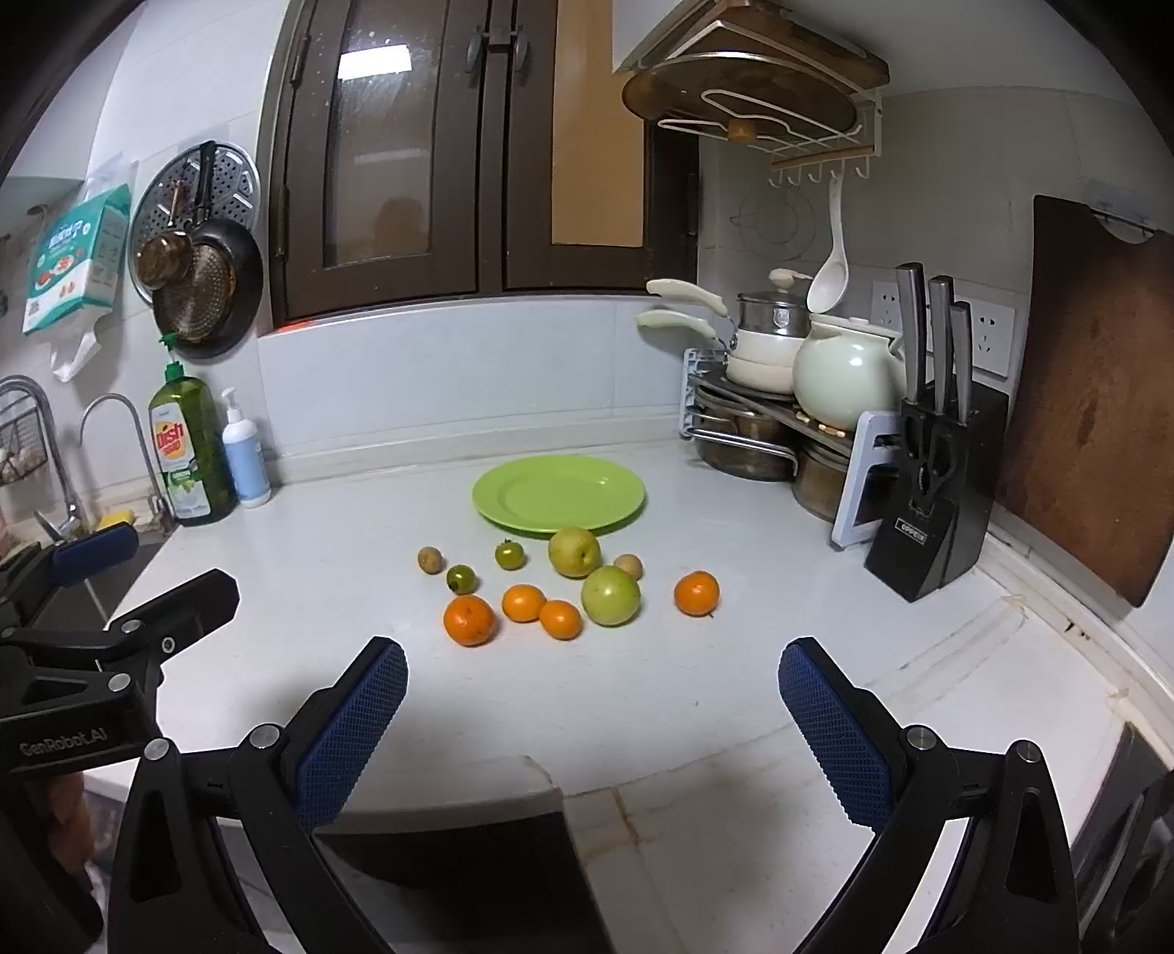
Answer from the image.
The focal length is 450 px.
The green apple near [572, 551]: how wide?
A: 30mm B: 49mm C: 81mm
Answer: B
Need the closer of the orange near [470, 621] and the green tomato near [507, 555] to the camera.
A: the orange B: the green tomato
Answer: A
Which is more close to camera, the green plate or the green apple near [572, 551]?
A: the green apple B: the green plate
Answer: A
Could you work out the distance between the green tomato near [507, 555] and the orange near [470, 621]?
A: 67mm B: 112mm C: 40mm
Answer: B
